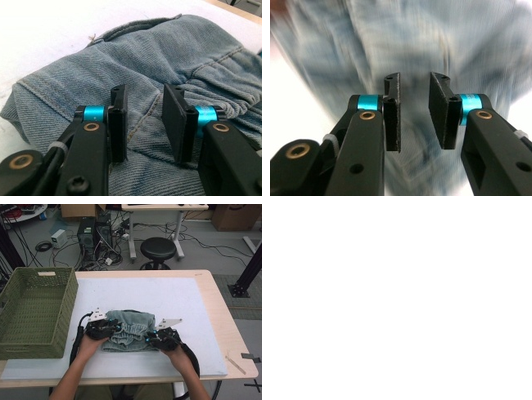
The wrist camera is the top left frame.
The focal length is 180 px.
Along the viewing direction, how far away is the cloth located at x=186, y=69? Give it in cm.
Close to 15.7 centimeters.
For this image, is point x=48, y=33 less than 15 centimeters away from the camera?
no
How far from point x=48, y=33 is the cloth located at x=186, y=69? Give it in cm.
Estimated: 17.3 centimeters.
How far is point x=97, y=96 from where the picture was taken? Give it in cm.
Maybe 11.4 centimeters.
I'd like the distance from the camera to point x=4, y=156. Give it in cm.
Roughly 11.6 centimeters.
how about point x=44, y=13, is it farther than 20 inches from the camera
no
